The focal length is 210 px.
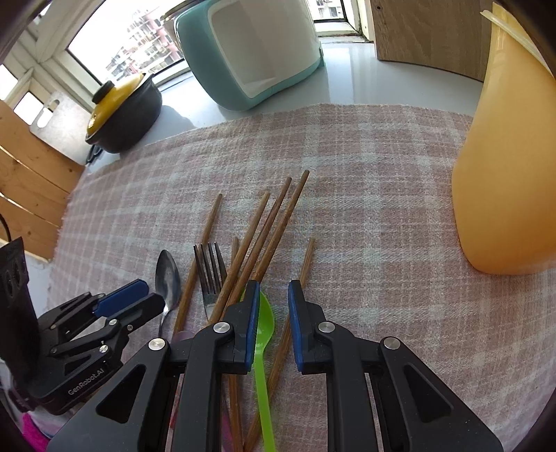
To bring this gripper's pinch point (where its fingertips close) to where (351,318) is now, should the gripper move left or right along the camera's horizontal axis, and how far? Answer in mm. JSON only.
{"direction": "right", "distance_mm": 47}

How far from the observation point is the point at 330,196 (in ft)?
0.49

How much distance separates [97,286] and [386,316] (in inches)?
12.48

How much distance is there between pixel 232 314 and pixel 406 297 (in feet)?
0.34

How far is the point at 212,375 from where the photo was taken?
52 mm

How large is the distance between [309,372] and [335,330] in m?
0.02

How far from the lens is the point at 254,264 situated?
5.76 inches

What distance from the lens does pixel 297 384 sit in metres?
0.11

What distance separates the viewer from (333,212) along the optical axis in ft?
0.47

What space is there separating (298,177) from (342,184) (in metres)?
0.03

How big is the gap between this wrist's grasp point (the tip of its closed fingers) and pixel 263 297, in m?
0.01

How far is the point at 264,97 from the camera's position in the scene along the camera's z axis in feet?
0.66

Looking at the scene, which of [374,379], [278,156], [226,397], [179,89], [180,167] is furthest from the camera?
[179,89]

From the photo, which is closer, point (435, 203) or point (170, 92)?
point (435, 203)

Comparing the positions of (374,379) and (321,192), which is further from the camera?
(321,192)

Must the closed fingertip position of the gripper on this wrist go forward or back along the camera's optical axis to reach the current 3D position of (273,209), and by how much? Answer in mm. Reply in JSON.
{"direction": "forward", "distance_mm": 26}

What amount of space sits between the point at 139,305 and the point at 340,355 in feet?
0.47

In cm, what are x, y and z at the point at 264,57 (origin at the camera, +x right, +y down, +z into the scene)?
(-0.9, -17.1, 15.9)

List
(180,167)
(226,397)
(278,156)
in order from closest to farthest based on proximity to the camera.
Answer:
1. (226,397)
2. (278,156)
3. (180,167)

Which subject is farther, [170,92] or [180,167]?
[170,92]

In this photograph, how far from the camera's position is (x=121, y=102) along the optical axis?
0.711 ft

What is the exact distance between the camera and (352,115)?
0.17m

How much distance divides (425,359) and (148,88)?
454mm

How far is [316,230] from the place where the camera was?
144 mm

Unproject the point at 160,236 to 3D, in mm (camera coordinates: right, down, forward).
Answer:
(-111, 6, 187)

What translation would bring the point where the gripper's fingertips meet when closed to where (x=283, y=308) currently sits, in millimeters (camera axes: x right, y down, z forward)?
(5, 14, 4)

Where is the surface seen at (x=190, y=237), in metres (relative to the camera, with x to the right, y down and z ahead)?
(-0.073, 0.005, 0.175)
